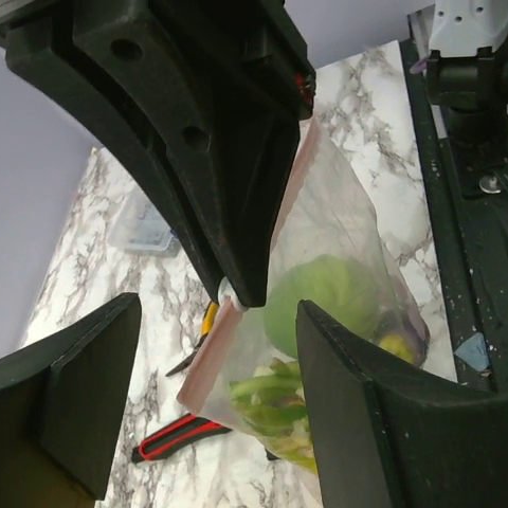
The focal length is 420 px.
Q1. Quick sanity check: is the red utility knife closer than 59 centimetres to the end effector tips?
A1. yes

